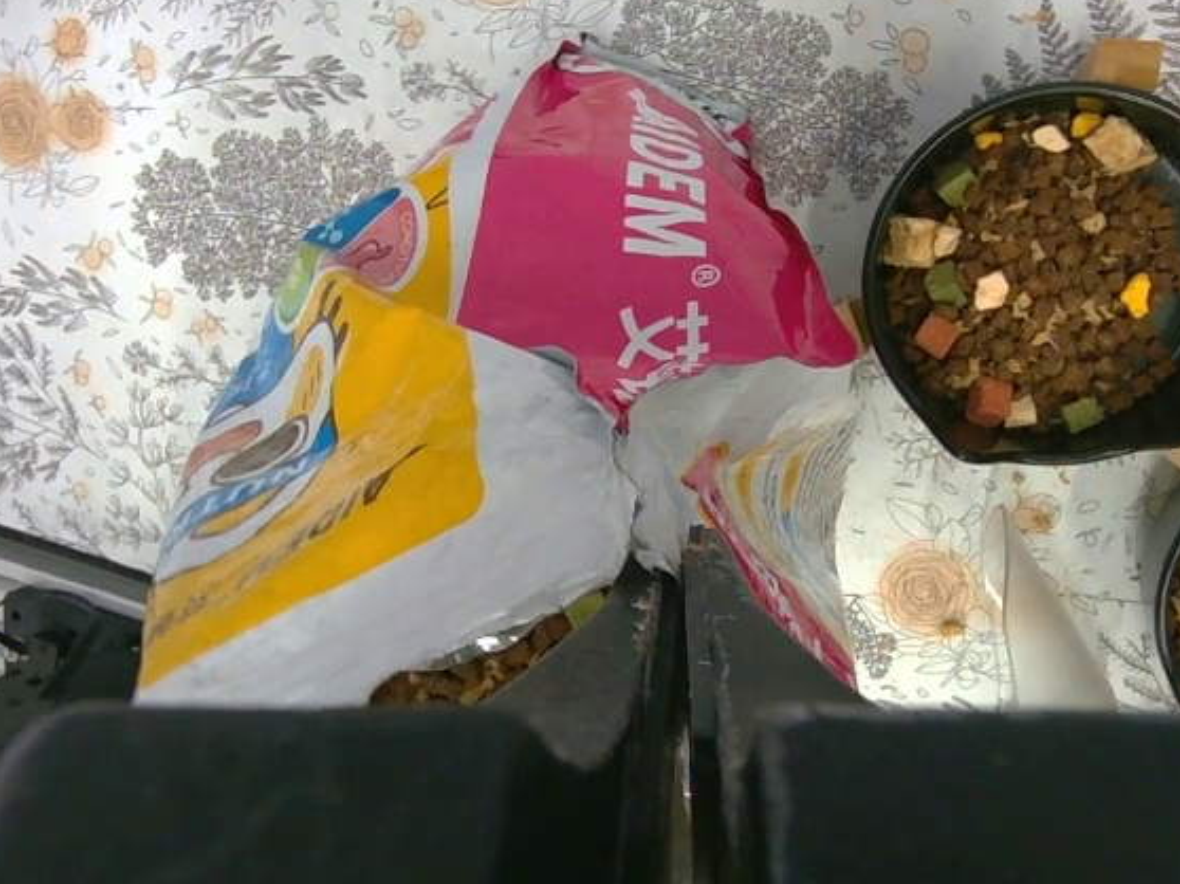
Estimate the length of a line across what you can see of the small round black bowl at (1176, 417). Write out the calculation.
Physical size ≈ 13.0 cm
Opposite edges: (1063, 83), (1063, 464)
Apparent size = 464 − 83 = 381 px
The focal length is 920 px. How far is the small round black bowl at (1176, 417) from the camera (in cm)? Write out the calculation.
Depth = focal length × physical size ÷ apparent size = 920 × 13.0 ÷ 381 = 31.4 cm
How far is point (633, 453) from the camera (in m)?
0.141
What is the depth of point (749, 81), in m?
0.372
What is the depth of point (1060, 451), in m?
0.326
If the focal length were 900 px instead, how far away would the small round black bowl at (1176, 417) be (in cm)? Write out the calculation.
Depth = focal length × physical size ÷ apparent size = 900 × 13.0 ÷ 381 = 30.7 cm
